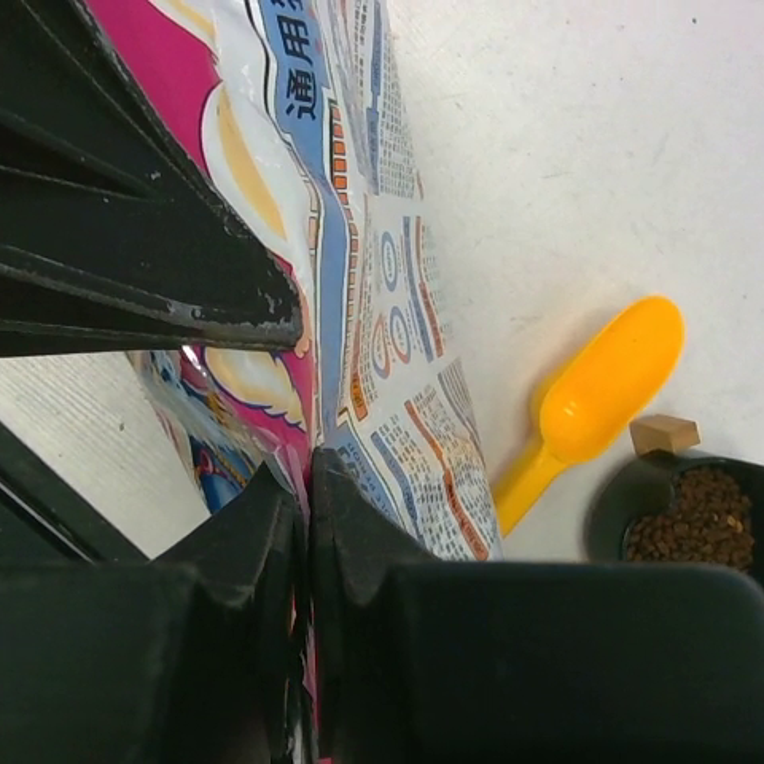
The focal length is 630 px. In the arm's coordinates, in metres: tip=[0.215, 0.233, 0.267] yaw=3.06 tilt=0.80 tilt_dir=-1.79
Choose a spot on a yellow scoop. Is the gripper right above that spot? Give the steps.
Yellow scoop: at (581, 406)
Going straight down, the gripper lands at: (254, 376)
Offset right in the picture ~ 0.212 m
Offset up in the picture ~ -0.019 m
Picture right, in the arm's axes = (cos(yaw), sin(yaw)) = (cos(3.06), sin(3.06)) = (-0.997, 0.082)
Picture up, in the arm's axes = (-sin(yaw), cos(yaw)) = (-0.082, -0.997)
Move = offset right * picture right + offset up * picture up = 0.212 * (-0.997, 0.082) + (-0.019) * (-0.082, -0.997) = (-0.210, 0.036) m
Goal = tip + move = (0.215, 0.233) + (-0.210, 0.036) = (0.005, 0.269) m
Length of the move = sqrt((-0.210)**2 + 0.036**2) = 0.213 m
Lined up (within 0.02 m)? 0.213 >= 0.02, so no
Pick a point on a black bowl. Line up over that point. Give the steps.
Black bowl: at (642, 489)
Going straight down, the gripper lands at: (254, 376)
Offset right in the picture ~ 0.251 m
Offset up in the picture ~ -0.073 m
Picture right, in the arm's axes = (cos(yaw), sin(yaw)) = (cos(3.06), sin(3.06)) = (-0.997, 0.082)
Picture up, in the arm's axes = (-sin(yaw), cos(yaw)) = (-0.082, -0.997)
Move = offset right * picture right + offset up * picture up = 0.251 * (-0.997, 0.082) + (-0.073) * (-0.082, -0.997) = (-0.244, 0.093) m
Goal = tip + move = (0.215, 0.233) + (-0.244, 0.093) = (-0.029, 0.326) m
Length of the move = sqrt((-0.244)**2 + 0.093**2) = 0.261 m
Lined up before the move (within 0.02 m)? 0.261 >= 0.02, so no
